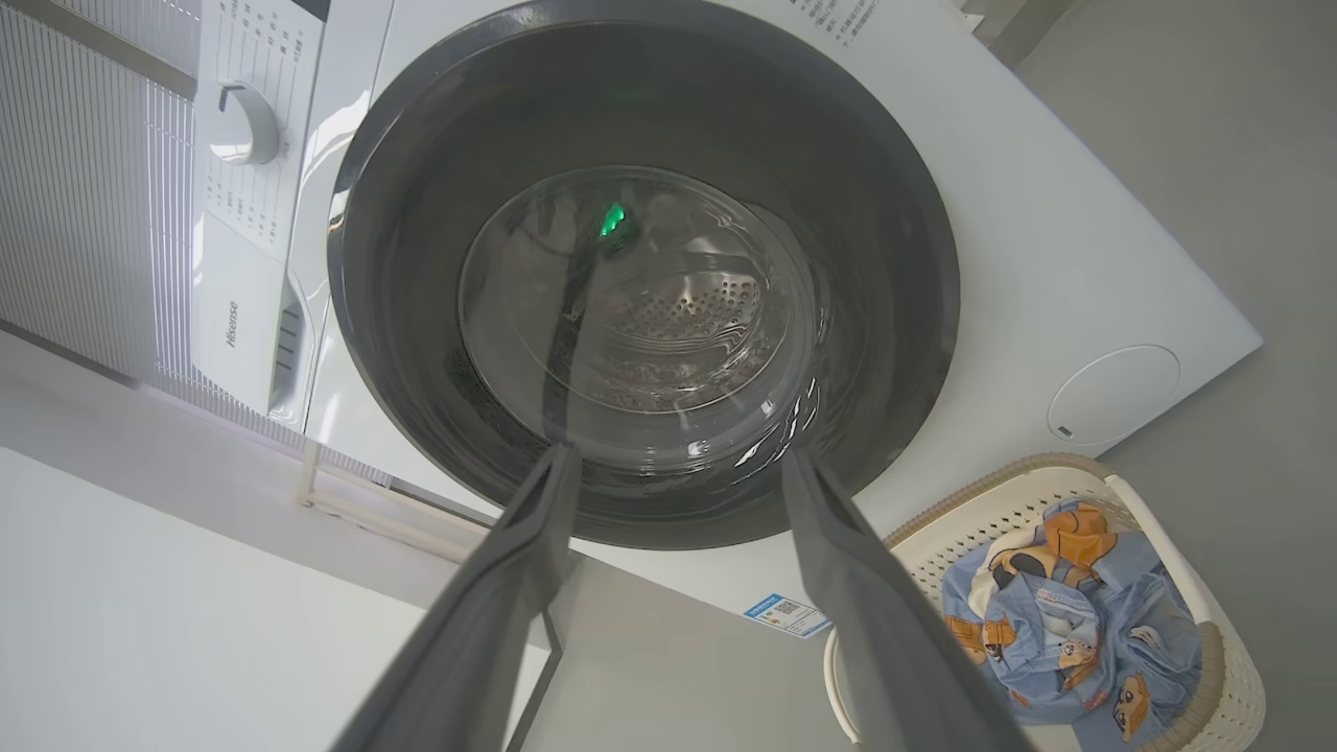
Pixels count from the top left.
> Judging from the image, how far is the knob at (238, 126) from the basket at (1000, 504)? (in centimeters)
Approximately 65 cm.
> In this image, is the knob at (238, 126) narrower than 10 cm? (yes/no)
yes
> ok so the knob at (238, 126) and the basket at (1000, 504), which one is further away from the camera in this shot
I think the basket.
